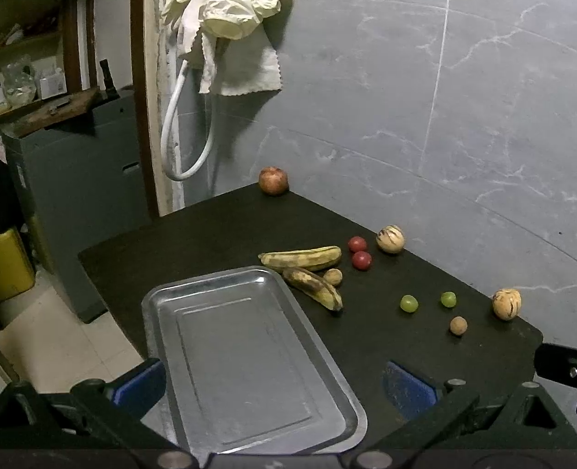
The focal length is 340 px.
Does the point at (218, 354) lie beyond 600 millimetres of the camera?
No.
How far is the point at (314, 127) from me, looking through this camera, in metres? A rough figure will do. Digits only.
0.69
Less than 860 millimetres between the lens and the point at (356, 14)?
Yes.
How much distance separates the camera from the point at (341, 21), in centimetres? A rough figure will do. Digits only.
54
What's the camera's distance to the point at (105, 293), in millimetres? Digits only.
465
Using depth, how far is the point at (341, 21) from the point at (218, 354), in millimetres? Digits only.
603
